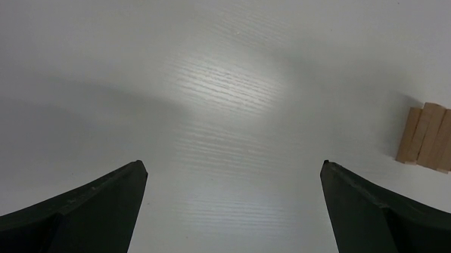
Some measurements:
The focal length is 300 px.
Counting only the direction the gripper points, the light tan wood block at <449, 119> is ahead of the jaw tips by 14.8 cm.
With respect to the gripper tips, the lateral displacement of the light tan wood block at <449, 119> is 24.8 cm right.
